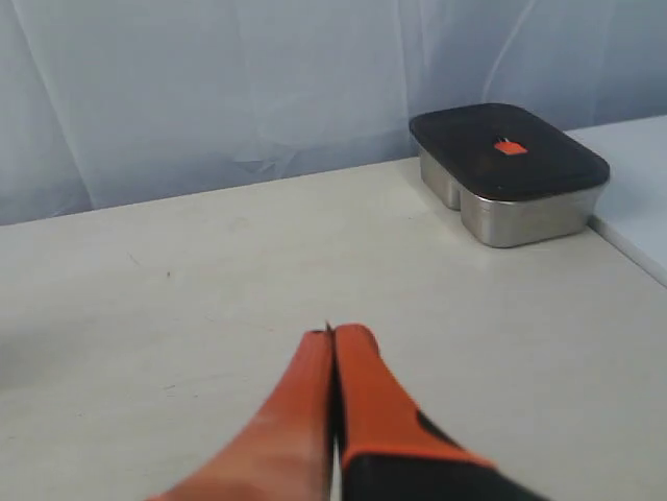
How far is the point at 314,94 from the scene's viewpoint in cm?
68.7

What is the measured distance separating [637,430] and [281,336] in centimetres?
26.9

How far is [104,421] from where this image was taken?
1.285 ft

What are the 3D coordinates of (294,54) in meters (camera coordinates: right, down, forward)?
(-0.048, -0.220, 0.655)

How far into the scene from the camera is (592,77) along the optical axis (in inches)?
29.38

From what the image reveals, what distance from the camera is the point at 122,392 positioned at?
0.413 m

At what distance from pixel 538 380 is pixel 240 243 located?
1.094ft

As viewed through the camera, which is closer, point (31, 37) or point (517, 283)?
point (517, 283)

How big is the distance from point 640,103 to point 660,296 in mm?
458

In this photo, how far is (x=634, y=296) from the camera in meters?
0.444

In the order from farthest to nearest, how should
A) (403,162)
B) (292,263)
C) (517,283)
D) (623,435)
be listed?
(403,162)
(292,263)
(517,283)
(623,435)

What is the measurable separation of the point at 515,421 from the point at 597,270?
19.4 centimetres

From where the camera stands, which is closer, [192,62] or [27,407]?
[27,407]

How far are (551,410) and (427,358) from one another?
0.094 m

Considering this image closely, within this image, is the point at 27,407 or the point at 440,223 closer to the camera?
the point at 27,407

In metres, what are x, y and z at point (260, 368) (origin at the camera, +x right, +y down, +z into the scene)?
(-0.059, 0.114, 0.418)

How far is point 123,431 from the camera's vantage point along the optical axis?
1.252 feet

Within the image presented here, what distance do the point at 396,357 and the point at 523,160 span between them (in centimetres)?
25.6

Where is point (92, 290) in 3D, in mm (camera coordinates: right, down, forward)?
(-246, 64, 530)

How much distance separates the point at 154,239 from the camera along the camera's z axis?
0.601m

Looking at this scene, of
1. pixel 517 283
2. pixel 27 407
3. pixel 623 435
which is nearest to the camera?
pixel 623 435

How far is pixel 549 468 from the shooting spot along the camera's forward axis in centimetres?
32.5

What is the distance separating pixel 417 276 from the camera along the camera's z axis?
1.628ft
